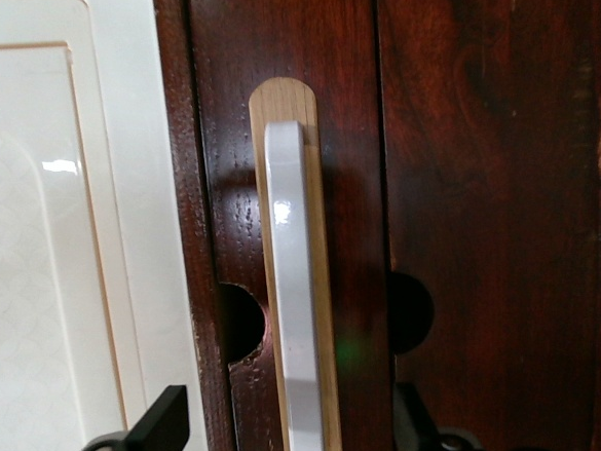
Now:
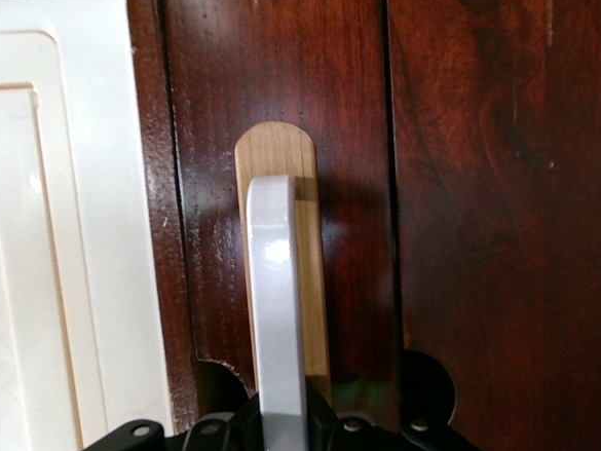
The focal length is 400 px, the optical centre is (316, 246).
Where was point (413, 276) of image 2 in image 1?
[398, 209]
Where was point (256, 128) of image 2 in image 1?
[266, 83]
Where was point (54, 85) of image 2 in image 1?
[87, 44]
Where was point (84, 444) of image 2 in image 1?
[118, 360]
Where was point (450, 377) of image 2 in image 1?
[429, 296]
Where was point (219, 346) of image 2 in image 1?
[236, 271]
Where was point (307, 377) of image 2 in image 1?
[310, 293]
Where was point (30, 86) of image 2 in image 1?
[65, 45]
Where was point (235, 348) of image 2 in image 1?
[251, 272]
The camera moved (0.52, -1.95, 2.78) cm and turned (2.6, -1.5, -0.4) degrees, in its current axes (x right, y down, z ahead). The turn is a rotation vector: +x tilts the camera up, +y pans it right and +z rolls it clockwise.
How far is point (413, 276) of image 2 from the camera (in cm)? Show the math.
Same point in image 1: (398, 209)
Lens distortion: small
Without the rotation = (398, 209) rotated by (-2.6, 1.5, 0.4) degrees = (409, 228)
Disparity in y = 228 - 276 = -48 px
Pixels from centre = 228 - 246 = -18 px
Depth = (focal length * move down - pixels from centre * move ahead) / disparity = (400 * (-1.95) - (-18) * 2.78) / (-48) = (-780 - (-50.04)) / (-48) = -729.96 / (-48) = 15.2 cm
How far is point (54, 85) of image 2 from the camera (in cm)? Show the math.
Same point in image 1: (87, 44)
Lens distortion: small
Without the rotation = (87, 44) rotated by (-2.6, 1.5, 0.4) degrees = (107, 67)
Disparity in x = 107 - 54 = 53 px
Pixels from centre = 107 - 316 = -209 px
Depth = (focal length * move right - pixels from centre * move ahead) / disparity = (400 * 0.52 - (-209) * 2.78) / 53 = (208 - (-581.02)) / 53 = 789.02 / 53 = 14.9 cm
